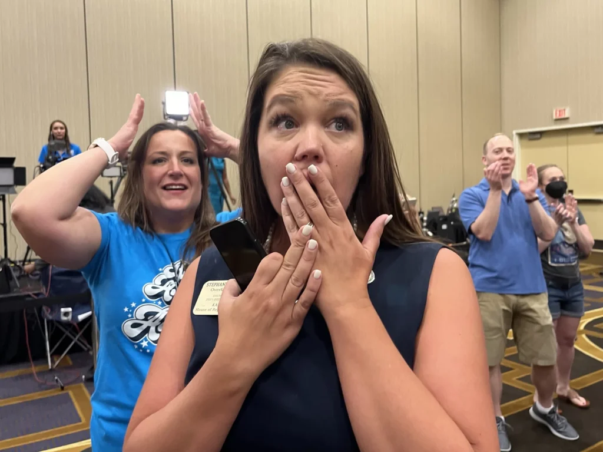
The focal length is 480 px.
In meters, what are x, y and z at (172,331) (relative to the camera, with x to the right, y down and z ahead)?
(-0.24, 0.20, 0.90)

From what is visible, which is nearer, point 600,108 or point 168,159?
point 168,159

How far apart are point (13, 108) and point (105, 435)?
5709 mm

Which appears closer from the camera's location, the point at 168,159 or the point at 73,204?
the point at 73,204

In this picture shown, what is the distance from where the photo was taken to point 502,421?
2482 millimetres

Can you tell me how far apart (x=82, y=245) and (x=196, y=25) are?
20.7ft

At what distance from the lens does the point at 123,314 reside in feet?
4.32

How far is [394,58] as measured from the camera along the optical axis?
8.55 metres

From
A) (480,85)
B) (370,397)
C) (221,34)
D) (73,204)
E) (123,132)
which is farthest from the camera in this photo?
(480,85)

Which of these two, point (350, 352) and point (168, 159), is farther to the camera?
point (168, 159)

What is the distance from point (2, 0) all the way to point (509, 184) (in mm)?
6057

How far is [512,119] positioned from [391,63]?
9.68ft

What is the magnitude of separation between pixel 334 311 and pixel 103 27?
668 cm

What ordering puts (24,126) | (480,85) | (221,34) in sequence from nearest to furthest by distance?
(24,126) < (221,34) < (480,85)

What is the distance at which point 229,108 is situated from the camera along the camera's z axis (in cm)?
717

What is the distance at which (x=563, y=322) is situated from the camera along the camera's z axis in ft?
9.18

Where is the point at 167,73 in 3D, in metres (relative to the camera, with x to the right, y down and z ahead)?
(-1.86, -2.11, 6.68)

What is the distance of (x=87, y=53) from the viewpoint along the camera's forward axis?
615 centimetres

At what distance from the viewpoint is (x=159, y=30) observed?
660 cm

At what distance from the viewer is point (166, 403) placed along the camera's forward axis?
84 centimetres

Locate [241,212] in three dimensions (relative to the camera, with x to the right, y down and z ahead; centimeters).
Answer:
(-13, -3, 104)

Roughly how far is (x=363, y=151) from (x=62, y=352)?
4.03m

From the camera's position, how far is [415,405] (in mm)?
673
